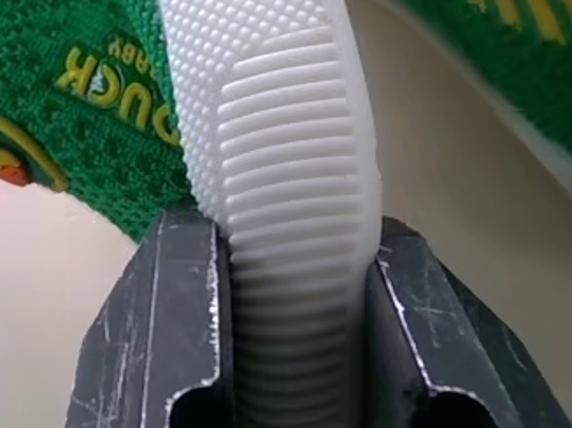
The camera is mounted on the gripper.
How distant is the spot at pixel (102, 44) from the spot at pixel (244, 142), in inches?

around 1.5 inches

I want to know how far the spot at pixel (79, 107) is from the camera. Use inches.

around 4.1 inches

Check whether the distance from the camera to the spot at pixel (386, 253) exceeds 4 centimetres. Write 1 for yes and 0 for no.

1

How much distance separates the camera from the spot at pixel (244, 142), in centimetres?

around 7.5 centimetres

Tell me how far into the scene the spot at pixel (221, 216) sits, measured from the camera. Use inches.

around 3.0 inches

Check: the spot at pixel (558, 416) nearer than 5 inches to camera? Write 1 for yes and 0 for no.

1

